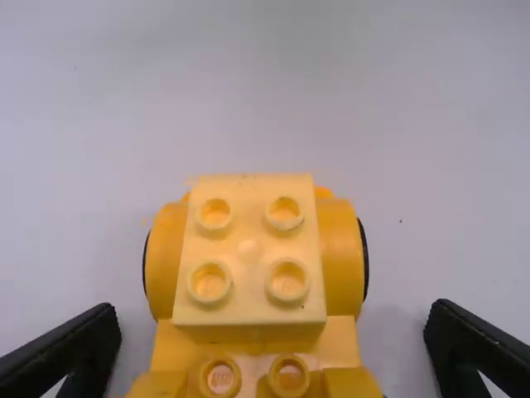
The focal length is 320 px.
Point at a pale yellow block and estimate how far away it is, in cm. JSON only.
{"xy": [250, 319], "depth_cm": 6.7}
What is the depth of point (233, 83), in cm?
16.8
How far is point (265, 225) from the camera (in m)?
0.077
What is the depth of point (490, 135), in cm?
14.5
